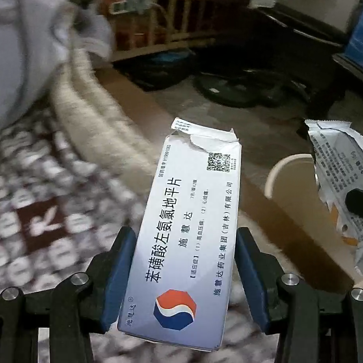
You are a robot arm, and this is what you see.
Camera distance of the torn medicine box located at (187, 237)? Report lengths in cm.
11.0 centimeters

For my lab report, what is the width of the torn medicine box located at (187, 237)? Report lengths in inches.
1.8 inches

